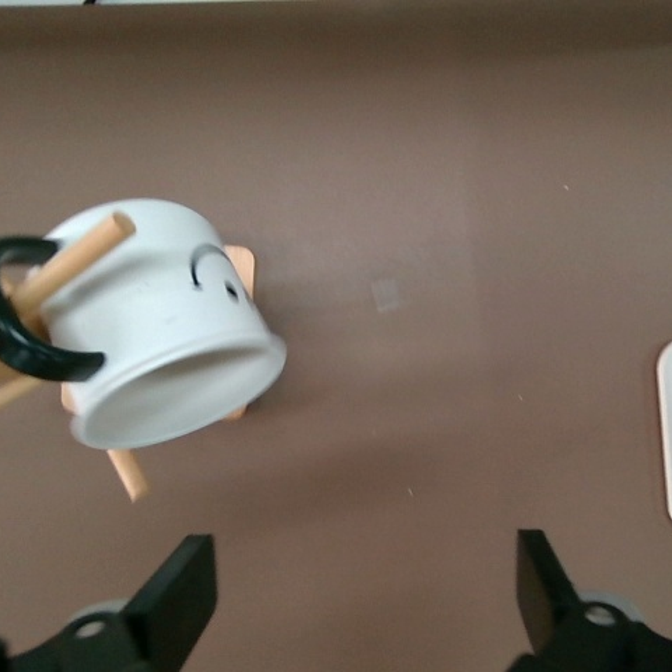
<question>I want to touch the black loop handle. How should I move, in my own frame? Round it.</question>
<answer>12 cm to the left, 6 cm up and 2 cm forward.</answer>
